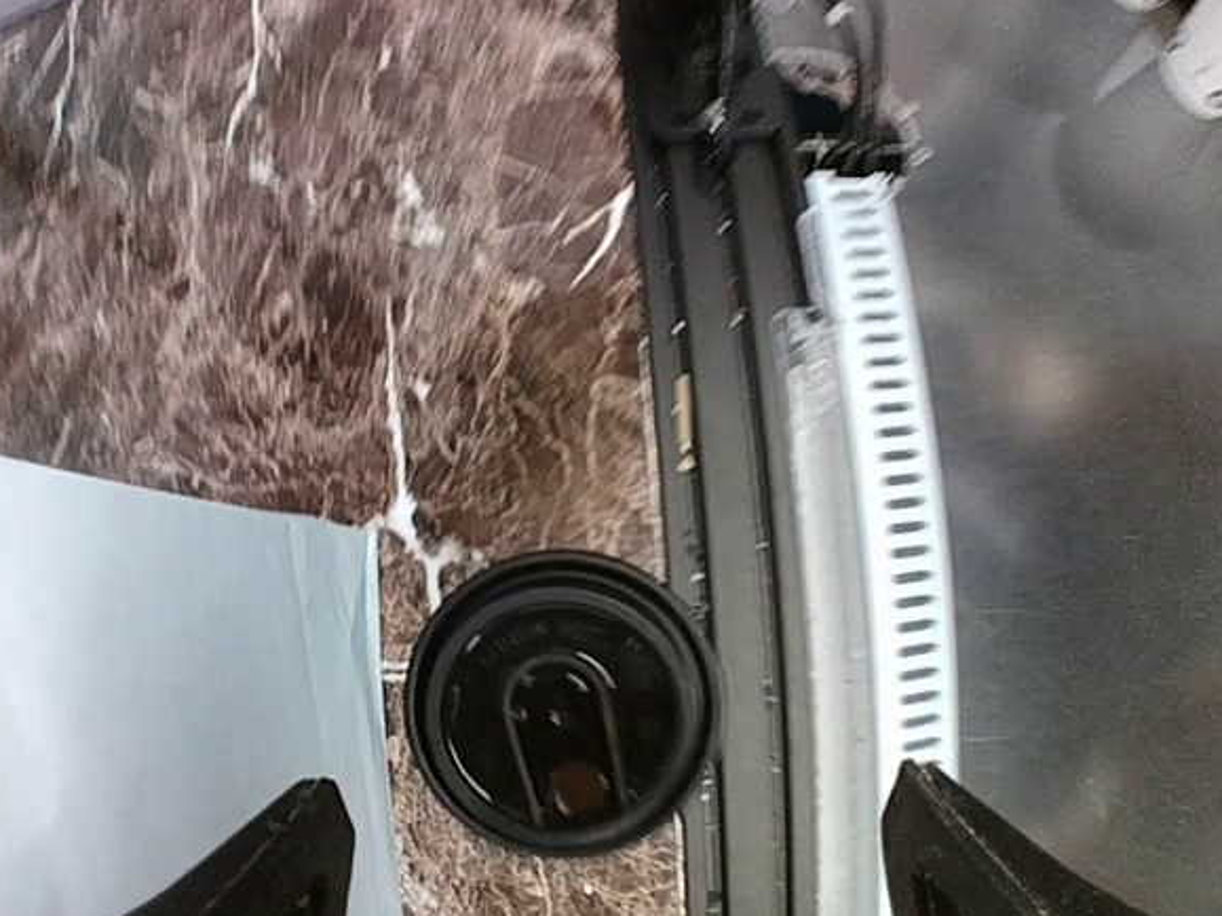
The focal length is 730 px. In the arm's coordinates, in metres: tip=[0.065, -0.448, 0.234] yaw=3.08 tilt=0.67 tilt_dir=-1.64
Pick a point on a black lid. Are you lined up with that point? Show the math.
Black lid: at (562, 689)
Where the gripper would land, going straight down: (616, 731)
Offset right in the picture ≈ -0.014 m
Offset up in the picture ≈ 0.012 m
Picture right, in the arm's axes = (cos(yaw), sin(yaw)) = (cos(3.08), sin(3.08)) = (-0.998, 0.062)
Picture up, in the arm's axes = (-sin(yaw), cos(yaw)) = (-0.062, -0.998)
Move = offset right × picture right + offset up × picture up = -0.014 × (-0.998, 0.062) + 0.012 × (-0.062, -0.998) = (0.013, -0.013) m
New position = tip + move = (0.065, -0.448) + (0.013, -0.013) = (0.078, -0.461) m
Distance to move = √(0.013² + (-0.013)²) = 0.018 m
Lined up (within 0.02 m)? 0.018 < 0.02, so yes
